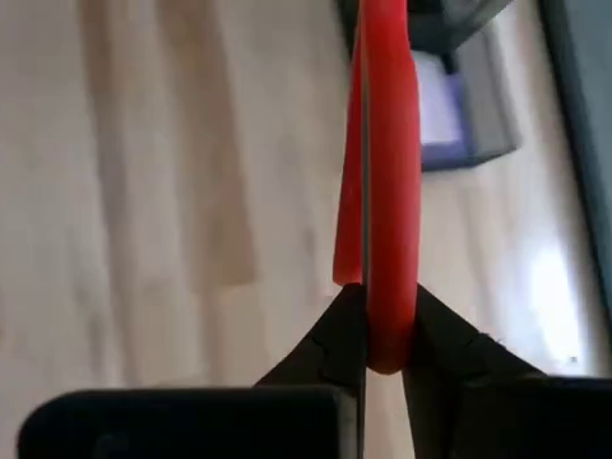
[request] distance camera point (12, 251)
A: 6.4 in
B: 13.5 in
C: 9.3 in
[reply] C
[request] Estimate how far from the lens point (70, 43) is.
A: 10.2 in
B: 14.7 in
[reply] A
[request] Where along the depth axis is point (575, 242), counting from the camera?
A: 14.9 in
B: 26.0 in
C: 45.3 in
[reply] A
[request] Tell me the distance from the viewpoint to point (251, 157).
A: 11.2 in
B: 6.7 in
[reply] A
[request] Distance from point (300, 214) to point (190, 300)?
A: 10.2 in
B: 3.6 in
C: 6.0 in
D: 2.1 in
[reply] B
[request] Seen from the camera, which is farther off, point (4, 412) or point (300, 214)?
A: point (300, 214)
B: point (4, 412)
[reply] A
